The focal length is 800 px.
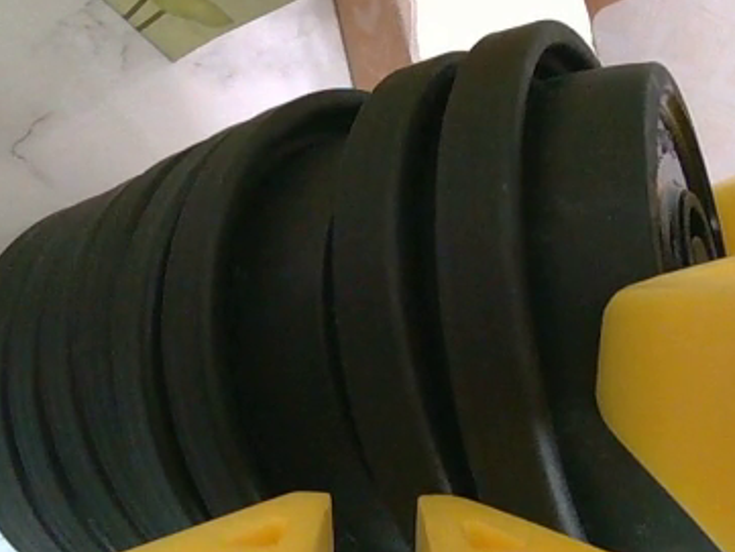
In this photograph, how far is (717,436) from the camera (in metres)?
0.07

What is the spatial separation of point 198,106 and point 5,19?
0.179 ft

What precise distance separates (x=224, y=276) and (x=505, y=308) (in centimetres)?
3.7

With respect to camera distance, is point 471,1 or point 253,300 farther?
point 471,1

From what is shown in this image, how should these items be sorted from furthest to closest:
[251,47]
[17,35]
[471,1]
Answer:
1. [471,1]
2. [251,47]
3. [17,35]

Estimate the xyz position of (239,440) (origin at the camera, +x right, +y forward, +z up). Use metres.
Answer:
(-0.016, 0.097, -0.020)

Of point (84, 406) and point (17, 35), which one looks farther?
point (17, 35)

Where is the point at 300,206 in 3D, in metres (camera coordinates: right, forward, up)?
(-0.009, 0.104, 0.009)

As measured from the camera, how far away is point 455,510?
0.276ft

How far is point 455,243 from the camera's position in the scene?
8.8 cm

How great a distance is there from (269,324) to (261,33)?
164 millimetres

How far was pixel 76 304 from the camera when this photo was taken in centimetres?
12.1

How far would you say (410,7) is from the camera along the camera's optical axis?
26.0 centimetres

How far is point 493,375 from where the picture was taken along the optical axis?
0.284 ft

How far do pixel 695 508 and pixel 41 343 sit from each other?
0.10 meters

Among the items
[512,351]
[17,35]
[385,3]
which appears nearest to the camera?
[512,351]

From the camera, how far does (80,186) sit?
17.8 cm

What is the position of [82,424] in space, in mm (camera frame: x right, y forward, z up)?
(-41, 115, -22)

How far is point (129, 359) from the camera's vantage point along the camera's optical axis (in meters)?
0.10

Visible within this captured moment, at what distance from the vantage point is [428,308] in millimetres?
95

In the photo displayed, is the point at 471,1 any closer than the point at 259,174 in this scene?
No

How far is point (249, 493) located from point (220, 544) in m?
0.02
